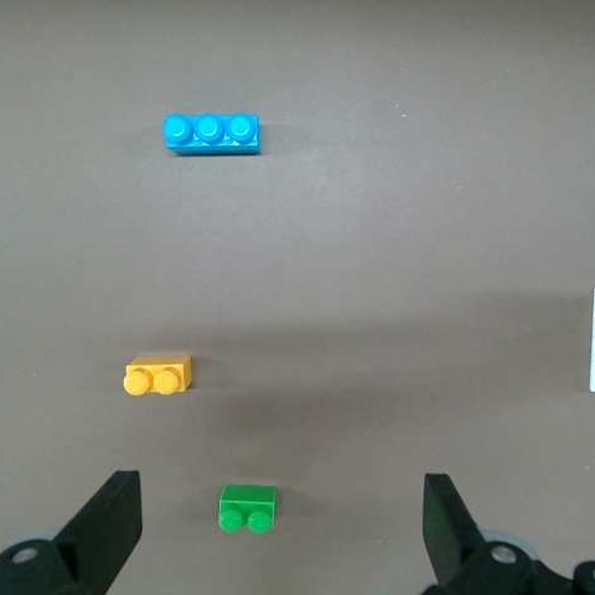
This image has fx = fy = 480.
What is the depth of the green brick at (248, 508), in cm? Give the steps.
Physical span ~ 6.4 cm
Edges: (220, 508), (275, 508)
Span in the image = 275 - 220 = 55 px
Distance = focal length * physical span / span in the image = 480 * 6.4 / 55 = 55.9 cm
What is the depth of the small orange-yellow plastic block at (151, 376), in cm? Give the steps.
Physical span ~ 6.9 cm
Edges: (125, 377), (191, 375)
Span in the image = sqrt((191 - 125)**2 + (377 - 375)**2) = 66 px
Distance = focal length * physical span / span in the image = 480 * 6.9 / 66 = 50.2 cm
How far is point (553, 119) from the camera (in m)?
0.538
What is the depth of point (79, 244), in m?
0.538
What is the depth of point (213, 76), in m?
0.517
